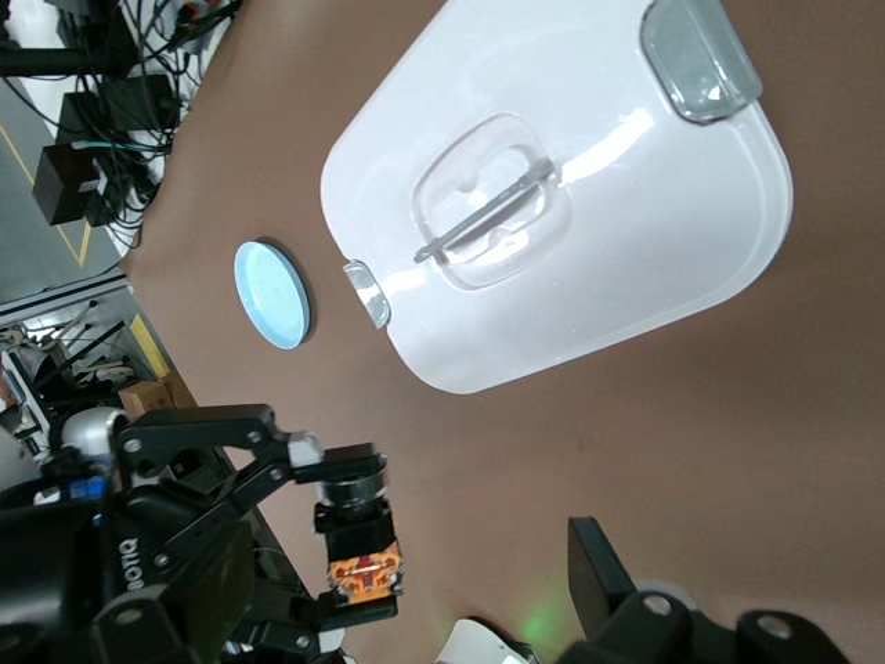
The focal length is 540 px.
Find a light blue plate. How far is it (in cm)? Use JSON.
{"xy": [271, 291], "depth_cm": 88.5}
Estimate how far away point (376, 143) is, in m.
0.410
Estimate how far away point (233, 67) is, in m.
0.738
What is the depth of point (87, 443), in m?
0.230
